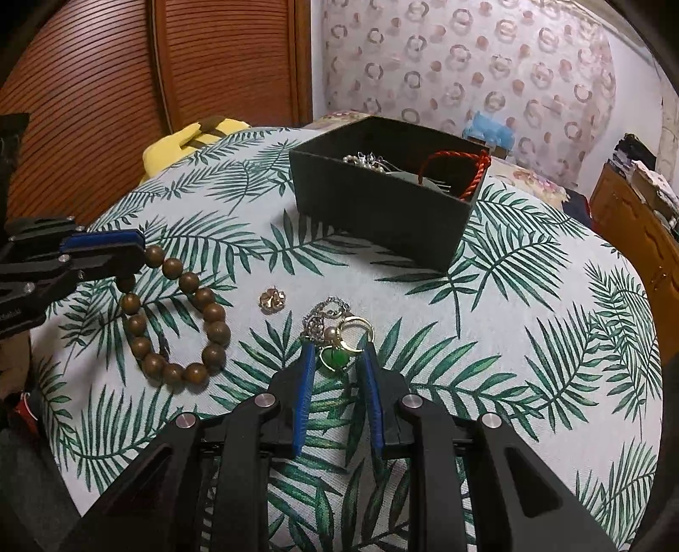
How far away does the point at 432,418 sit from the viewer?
68 millimetres

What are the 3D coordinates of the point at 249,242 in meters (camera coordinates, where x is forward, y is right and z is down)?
(0.187, -0.067, -0.033)

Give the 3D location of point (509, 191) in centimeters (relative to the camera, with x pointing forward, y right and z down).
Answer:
(23.4, 19.3, -10.7)

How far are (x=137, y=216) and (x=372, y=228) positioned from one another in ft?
0.869

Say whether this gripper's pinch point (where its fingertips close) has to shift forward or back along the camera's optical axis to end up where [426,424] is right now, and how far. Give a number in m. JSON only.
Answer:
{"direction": "back", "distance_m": 0.064}

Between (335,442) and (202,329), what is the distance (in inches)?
3.87

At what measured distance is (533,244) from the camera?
0.603 ft

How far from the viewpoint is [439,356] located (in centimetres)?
12.8

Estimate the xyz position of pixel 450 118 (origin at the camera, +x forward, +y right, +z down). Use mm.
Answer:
(1531, 839, -1257)

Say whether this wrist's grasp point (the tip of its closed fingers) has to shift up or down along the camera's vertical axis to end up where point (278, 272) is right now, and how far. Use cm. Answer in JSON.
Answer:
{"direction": "up", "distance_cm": 4.6}

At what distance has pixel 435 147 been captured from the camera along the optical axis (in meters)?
0.212

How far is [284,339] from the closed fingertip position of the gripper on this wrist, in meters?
0.032

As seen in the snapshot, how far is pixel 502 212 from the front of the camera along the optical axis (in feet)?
0.698

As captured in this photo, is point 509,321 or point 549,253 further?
point 549,253

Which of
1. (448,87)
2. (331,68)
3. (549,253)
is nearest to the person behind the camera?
(549,253)

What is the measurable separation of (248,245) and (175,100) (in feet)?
2.800

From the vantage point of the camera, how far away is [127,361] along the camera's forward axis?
0.402 ft

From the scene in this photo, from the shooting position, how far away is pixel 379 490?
0.087 metres

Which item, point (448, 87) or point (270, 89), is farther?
point (448, 87)

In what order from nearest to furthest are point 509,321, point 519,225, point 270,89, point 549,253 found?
point 509,321
point 549,253
point 519,225
point 270,89

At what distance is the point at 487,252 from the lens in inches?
7.02

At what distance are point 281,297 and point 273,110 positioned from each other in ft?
4.027

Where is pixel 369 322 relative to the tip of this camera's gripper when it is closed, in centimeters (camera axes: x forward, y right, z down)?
(1.3, 1.6, -1.7)

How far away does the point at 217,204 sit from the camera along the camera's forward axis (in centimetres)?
22.6

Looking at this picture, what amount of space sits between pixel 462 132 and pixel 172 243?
2062 mm

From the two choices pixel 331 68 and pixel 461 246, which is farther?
pixel 331 68

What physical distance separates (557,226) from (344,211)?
0.769 ft
